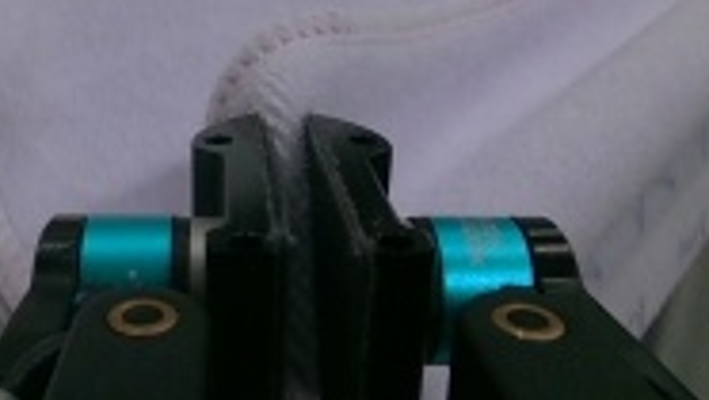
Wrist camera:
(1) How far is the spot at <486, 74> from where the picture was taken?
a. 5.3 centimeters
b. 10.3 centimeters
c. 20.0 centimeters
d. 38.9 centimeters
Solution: c
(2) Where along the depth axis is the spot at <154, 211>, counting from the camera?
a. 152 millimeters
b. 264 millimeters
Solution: a
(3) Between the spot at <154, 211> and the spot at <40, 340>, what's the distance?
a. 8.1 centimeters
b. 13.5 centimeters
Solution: a
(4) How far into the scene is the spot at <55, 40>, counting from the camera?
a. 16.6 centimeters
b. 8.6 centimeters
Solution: a
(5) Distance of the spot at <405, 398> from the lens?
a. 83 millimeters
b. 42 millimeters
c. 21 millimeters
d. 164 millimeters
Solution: a
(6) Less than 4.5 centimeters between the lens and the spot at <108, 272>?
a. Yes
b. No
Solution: b
